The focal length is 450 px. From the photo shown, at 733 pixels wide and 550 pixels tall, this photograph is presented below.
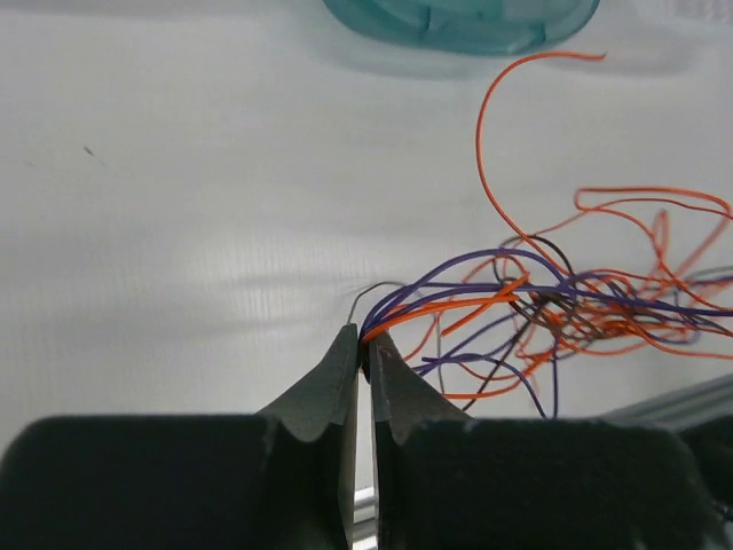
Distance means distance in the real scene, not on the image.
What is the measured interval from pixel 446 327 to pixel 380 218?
0.366ft

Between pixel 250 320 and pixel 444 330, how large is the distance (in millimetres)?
168

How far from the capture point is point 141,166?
0.307m

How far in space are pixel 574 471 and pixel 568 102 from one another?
50.8 centimetres

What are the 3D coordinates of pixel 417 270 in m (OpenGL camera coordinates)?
(0.055, 0.014, -0.382)

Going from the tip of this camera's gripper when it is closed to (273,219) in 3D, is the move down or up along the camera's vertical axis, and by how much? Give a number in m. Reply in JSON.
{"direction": "up", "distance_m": 0.068}

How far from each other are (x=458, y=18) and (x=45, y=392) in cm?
36.9

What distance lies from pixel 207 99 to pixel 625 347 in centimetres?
47.7

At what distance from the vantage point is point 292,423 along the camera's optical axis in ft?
0.235

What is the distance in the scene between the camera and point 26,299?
28.3 centimetres

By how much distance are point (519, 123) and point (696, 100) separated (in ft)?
0.963

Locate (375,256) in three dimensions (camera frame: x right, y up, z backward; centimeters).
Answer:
(1.8, 2.6, -36.8)

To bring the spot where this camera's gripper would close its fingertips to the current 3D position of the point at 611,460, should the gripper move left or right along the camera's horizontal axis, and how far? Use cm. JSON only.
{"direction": "right", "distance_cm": 1.9}

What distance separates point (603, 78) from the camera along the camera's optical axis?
0.464m

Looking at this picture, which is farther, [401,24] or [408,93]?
[408,93]

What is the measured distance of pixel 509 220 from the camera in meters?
0.417

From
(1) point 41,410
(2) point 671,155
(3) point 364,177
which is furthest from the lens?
(2) point 671,155

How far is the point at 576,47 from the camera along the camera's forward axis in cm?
44.7

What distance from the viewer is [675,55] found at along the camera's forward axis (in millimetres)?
507

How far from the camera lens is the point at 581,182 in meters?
0.449

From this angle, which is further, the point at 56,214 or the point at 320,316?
the point at 320,316

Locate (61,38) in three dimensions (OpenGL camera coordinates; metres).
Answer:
(-0.190, 0.164, -0.291)

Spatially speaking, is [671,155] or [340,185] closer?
[340,185]

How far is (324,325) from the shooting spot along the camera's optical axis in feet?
1.156

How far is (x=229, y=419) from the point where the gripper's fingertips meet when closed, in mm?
117

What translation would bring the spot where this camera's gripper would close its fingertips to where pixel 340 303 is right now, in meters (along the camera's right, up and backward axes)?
(-0.009, 0.004, -0.208)

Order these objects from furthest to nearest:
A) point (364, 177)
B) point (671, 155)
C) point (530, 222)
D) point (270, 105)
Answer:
point (671, 155) > point (530, 222) > point (364, 177) > point (270, 105)
